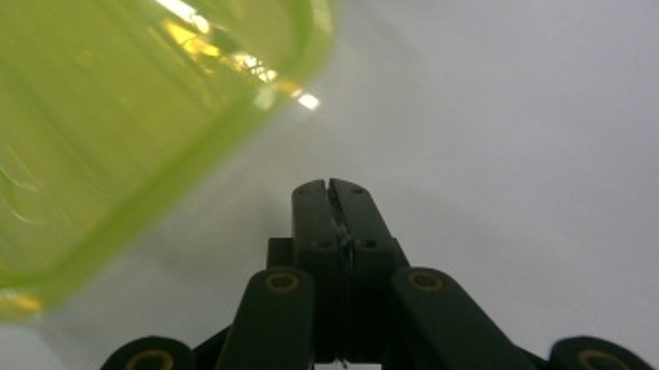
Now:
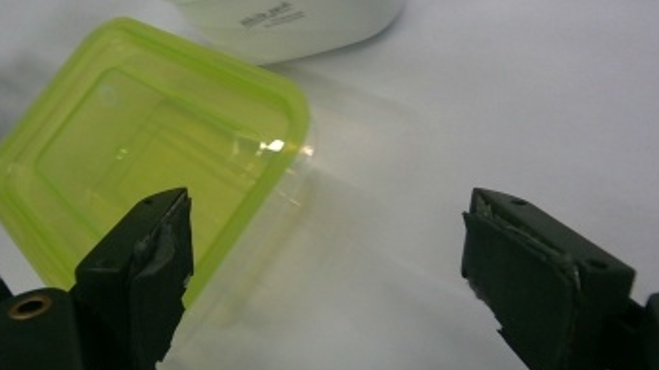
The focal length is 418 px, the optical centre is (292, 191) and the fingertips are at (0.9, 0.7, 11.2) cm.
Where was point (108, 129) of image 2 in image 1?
out of view
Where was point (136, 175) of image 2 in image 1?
[7, 2]
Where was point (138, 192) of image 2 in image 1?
[13, 37]
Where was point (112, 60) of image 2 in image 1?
out of view
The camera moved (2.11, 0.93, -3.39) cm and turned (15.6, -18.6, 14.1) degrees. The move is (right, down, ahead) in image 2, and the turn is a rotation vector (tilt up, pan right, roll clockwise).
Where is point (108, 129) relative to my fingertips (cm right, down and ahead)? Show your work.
Same point in image 1: out of view, so can't triangulate
Depth by eye ≈ 21.1 cm
Right of the camera = (x − centre x) × depth / focal length = (108 − 292) × 21.1 / 418 = -9.3 cm
Down from the camera = (y − centre y) × depth / focal length = (129 − 191) × 21.1 / 418 = -3.1 cm
From the fingertips = (right, down, depth) − fingertips = (-9.3, -3.1, 21.1) − (0.9, 0.7, 11.2) = (-10.2, -3.8, 9.9) cm
Between the fingers? no
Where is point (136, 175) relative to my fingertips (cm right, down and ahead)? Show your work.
Same point in image 1: (7, 2)
Lens distortion: too large to triangulate
Depth by eye ≈ 20.8 cm
Right of the camera = (x − centre x) × depth / focal length = (136 − 292) × 20.8 / 418 = -7.8 cm
Down from the camera = (y − centre y) × depth / focal length = (175 − 191) × 20.8 / 418 = -0.8 cm
From the fingertips = (right, down, depth) − fingertips = (-7.8, -0.8, 20.8) − (0.9, 0.7, 11.2) = (-8.7, -1.5, 9.6) cm
Between the fingers? no
